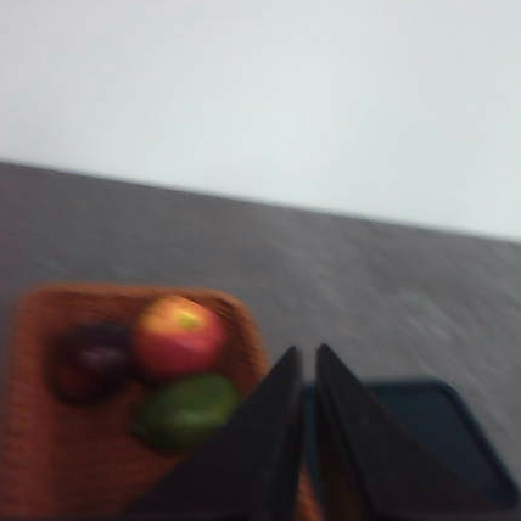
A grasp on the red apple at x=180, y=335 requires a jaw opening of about 7.3 cm.
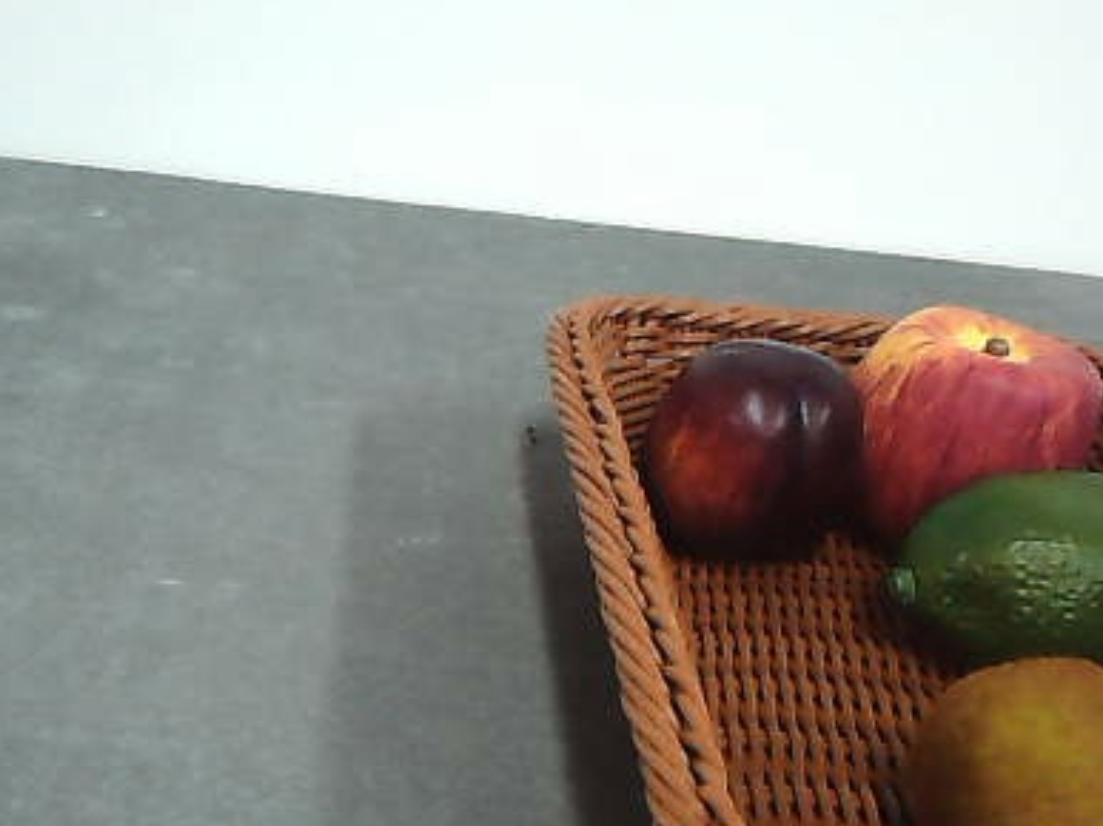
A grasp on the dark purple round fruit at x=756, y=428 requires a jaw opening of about 6.0 cm.
